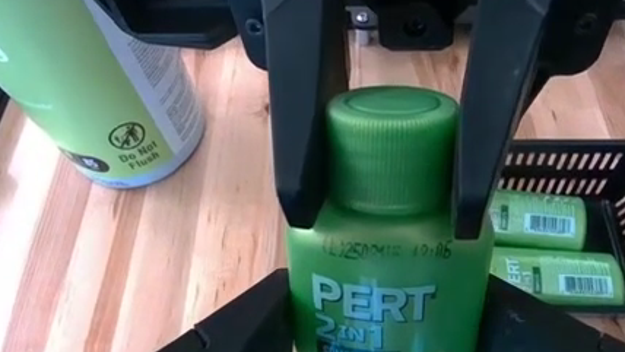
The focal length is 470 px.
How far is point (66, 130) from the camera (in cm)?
30.1
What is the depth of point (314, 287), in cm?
8.7
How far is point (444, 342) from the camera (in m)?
0.089
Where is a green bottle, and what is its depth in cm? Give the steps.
Pixel: (389, 279)
Endpoints: (289, 282), (485, 282)
Size in the image = 485 − 289 = 196 px
Real size ≈ 3.7 cm
Depth = focal length × real size ÷ size in the image = 470 × 3.7 ÷ 196 = 8.9 cm
